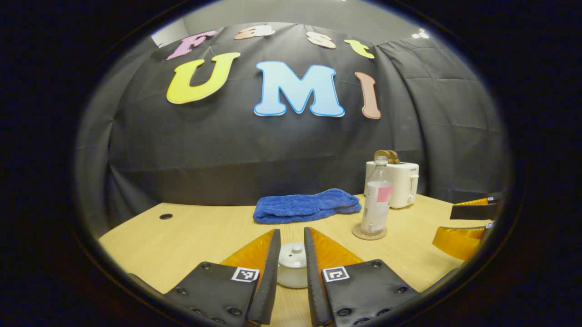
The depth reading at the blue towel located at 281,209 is 44cm.
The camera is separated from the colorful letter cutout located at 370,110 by 60cm.
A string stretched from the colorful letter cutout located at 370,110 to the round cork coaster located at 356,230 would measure 64cm.
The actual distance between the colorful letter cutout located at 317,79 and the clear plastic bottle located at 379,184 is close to 57cm.
